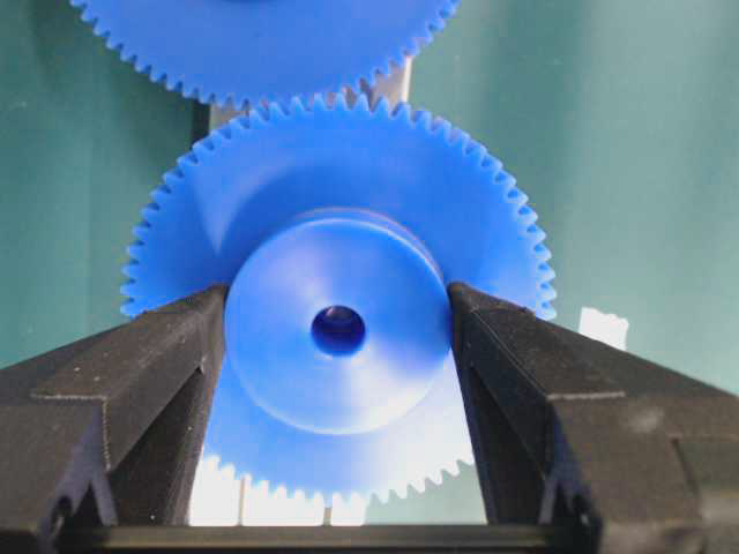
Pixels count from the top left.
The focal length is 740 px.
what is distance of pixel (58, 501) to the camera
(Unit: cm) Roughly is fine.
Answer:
roughly 8 cm
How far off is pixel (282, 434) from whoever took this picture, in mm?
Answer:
roughly 174 mm
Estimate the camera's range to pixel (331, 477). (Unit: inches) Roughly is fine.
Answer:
roughly 7 in
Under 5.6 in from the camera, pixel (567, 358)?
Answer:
yes
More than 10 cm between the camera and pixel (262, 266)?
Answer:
yes
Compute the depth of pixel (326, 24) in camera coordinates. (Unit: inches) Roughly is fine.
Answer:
roughly 7 in
